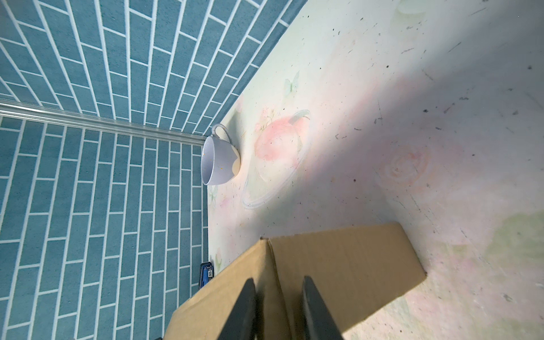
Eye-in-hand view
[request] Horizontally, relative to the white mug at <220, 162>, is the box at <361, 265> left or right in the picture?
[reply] right
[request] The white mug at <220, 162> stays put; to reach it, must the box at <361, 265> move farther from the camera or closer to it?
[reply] farther
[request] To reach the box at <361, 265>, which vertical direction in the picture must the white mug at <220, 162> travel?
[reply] down
